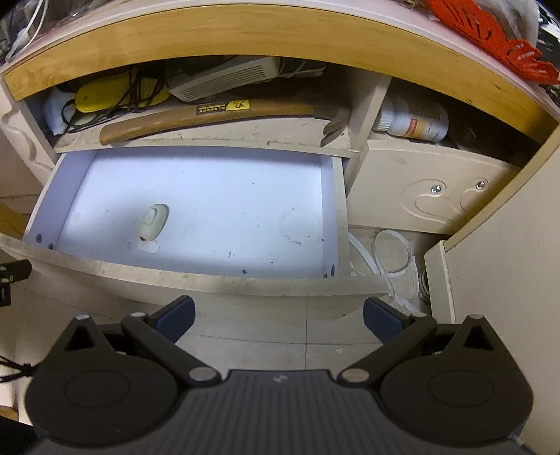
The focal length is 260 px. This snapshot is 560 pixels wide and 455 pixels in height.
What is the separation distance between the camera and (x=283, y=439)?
0.04 metres

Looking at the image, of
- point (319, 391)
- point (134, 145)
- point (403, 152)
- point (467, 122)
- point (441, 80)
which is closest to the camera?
point (319, 391)

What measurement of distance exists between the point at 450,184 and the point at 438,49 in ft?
0.61

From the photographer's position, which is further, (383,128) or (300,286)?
(383,128)

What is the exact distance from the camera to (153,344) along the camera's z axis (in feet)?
0.22

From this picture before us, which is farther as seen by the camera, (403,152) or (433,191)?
(433,191)

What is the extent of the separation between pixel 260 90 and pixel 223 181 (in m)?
0.14

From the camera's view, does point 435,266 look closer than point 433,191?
No

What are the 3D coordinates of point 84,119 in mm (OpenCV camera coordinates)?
(-305, -183, 295)

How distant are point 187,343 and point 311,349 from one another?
0.604 feet

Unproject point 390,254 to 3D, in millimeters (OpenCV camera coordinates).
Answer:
(199, 33, 435)

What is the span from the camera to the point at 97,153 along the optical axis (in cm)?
37.4

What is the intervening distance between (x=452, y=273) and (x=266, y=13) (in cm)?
37.8

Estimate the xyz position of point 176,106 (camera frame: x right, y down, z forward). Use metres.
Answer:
(-0.140, -0.179, 0.310)

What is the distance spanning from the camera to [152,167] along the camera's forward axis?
36.6 cm

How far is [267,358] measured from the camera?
35.1cm

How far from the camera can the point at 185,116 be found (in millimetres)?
274

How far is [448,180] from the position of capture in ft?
0.91

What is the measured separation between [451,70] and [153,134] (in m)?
0.34

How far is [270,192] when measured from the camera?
1.174 ft

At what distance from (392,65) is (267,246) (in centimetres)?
24.5

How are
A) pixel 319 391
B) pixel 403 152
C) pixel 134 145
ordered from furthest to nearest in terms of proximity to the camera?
pixel 134 145 > pixel 403 152 > pixel 319 391

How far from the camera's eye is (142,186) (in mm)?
350
